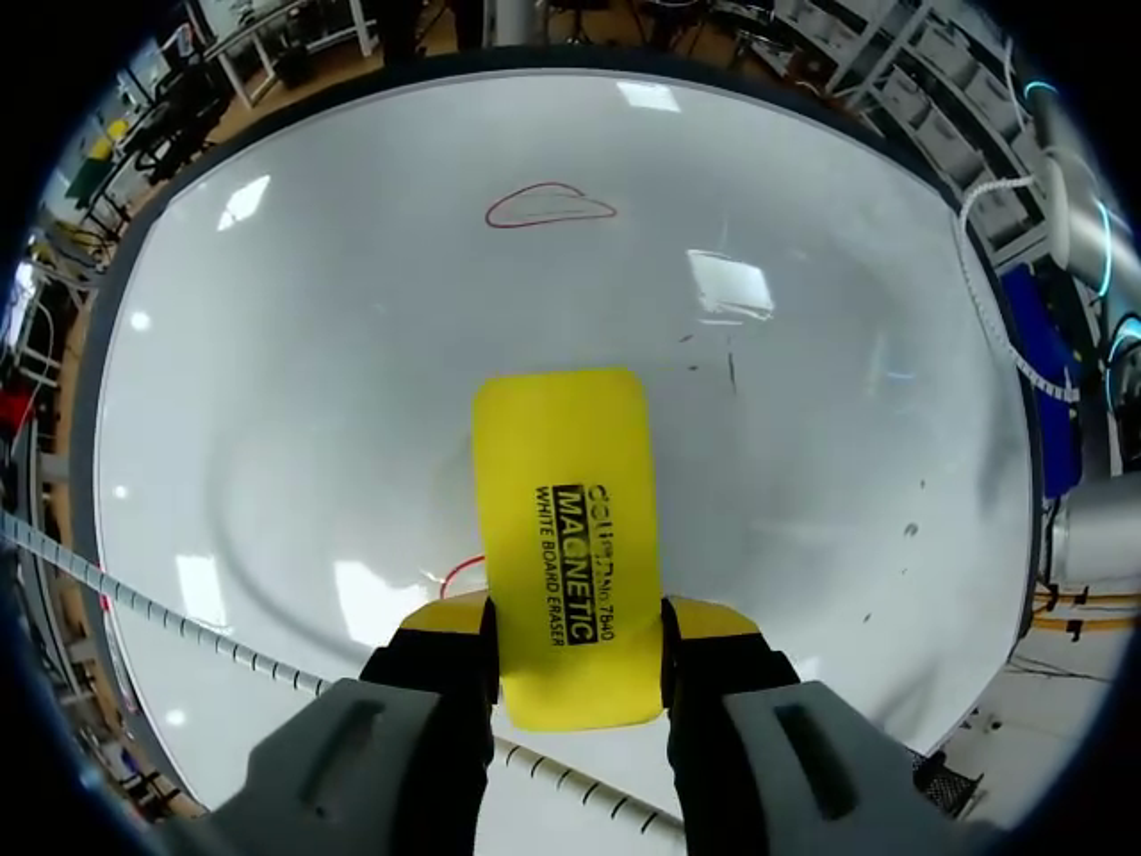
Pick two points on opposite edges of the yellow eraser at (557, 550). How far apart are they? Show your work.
Actual size ~ 4.4 cm
Opposite edges: (487, 556), (655, 544)
Size in the image = sqrt((655 - 487)**2 + (556 - 544)**2) = 168 px
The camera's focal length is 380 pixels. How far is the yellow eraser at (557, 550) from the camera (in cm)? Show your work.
Distance = focal length * actual size / size in the image = 380 * 4.4 / 168 = 10.0 cm
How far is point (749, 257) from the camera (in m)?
0.153
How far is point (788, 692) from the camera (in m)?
0.053
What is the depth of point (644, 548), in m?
0.095
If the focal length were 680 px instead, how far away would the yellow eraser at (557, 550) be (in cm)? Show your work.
Distance = focal length * actual size / size in the image = 680 * 4.4 / 168 = 17.8 cm
